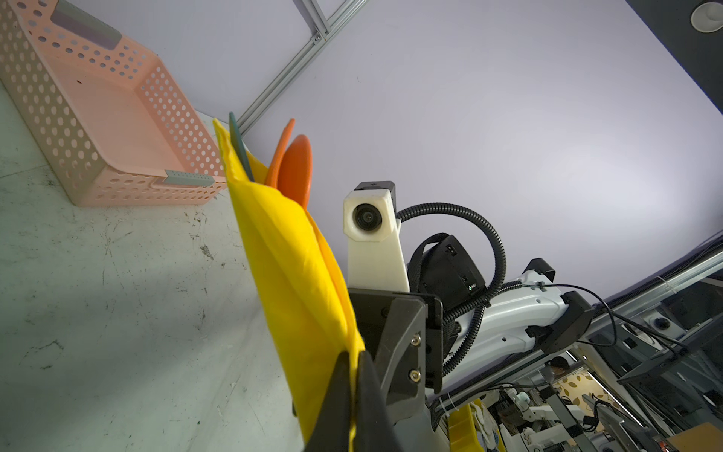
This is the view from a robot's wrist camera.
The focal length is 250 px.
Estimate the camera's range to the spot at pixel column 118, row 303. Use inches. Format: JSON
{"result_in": 11}
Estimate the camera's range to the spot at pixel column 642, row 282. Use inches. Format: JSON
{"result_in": 24}
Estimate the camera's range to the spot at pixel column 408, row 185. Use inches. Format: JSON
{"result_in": 29}
